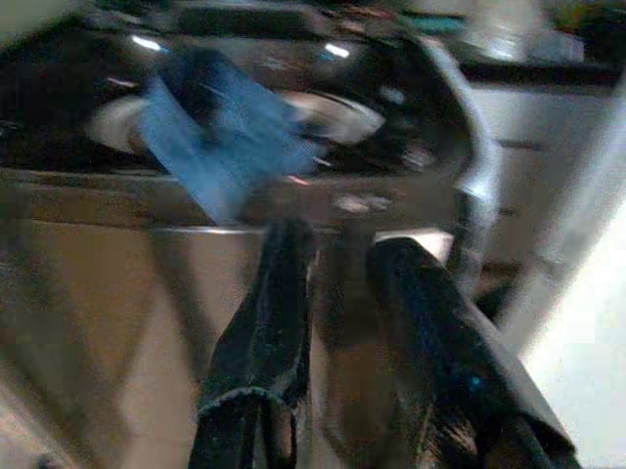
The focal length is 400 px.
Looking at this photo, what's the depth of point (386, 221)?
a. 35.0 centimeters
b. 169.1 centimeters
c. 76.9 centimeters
a
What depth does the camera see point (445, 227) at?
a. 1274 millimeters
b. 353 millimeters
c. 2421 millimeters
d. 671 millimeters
b
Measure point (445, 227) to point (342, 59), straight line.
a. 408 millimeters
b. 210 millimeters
a
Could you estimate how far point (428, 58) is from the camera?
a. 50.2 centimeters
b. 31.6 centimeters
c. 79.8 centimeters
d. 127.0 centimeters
a
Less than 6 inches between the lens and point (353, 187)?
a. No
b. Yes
a
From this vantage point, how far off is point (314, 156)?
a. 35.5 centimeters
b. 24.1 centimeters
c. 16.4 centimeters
a
